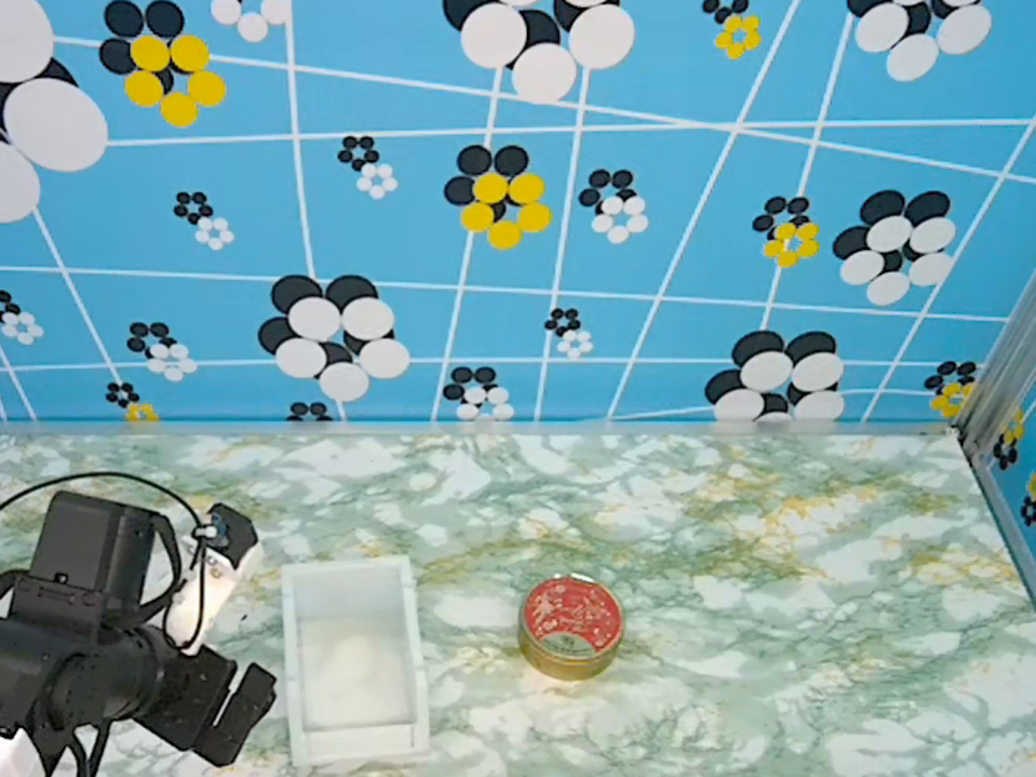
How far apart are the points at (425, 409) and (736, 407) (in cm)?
35.7
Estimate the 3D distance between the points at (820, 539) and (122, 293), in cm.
76.8
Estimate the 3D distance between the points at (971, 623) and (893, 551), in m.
0.102
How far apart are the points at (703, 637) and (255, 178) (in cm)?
61.6
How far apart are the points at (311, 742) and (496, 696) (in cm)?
18.6
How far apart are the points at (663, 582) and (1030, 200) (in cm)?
49.9
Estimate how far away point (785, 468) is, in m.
1.192
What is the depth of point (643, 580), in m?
1.093
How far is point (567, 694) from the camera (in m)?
1.009
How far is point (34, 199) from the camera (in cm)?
105.0
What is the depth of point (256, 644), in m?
1.049
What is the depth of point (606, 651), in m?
1.001
